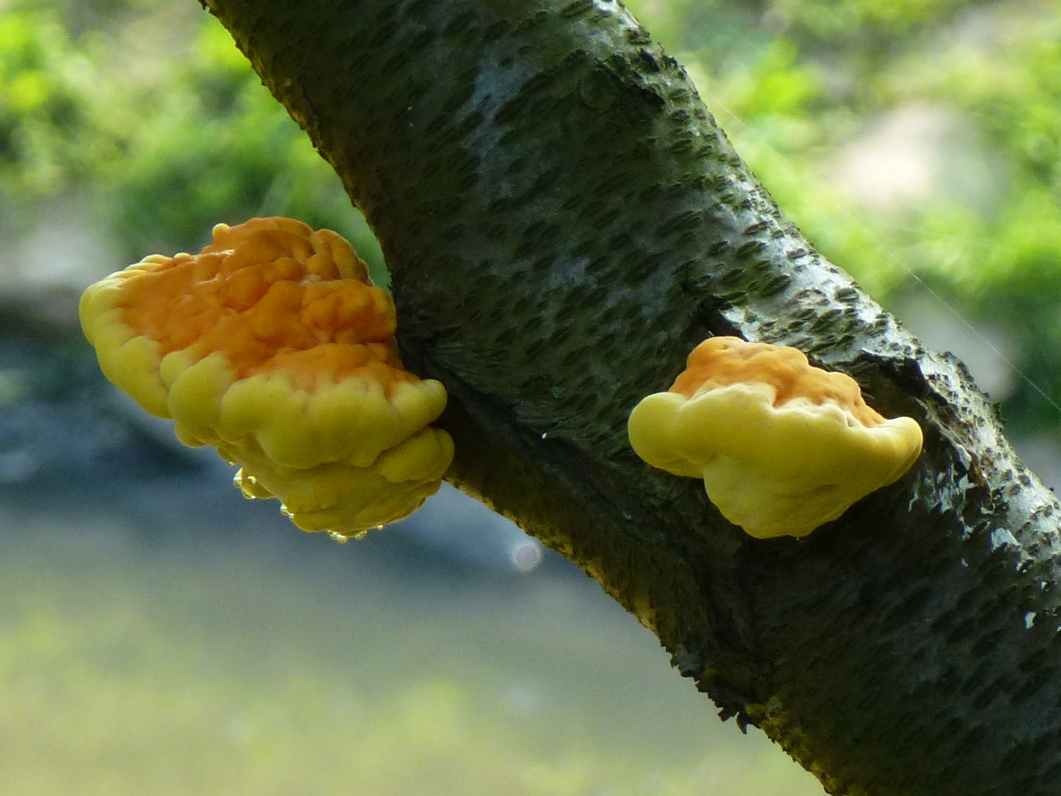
Query: Let me know the depth of the surface at <377, 385>. Answer in a sentence.
Result: The surface at <377, 385> lies at roughly 19.7 inches from the camera.
Query: please estimate depth for the yellow mushroom seen at <277, 371>
Answer in a sentence.
Result: The yellow mushroom seen at <277, 371> is at a depth of 19.6 inches.
Query: Guess how far the surface at <667, 323> is from the lens. Answer in a sentence.
Result: The camera sees the surface at <667, 323> at a depth of 19.1 inches.
Query: distance camera the surface at <345, 416>
Answer in a sentence.
Result: The range from the camera to the surface at <345, 416> is 19.2 inches.
Query: What's the 3D distance the yellow mushroom seen at <277, 371> to the surface at <377, 385>? Answer in a sentence.
Result: The Euclidean distance from the yellow mushroom seen at <277, 371> to the surface at <377, 385> measures 1.4 inches.
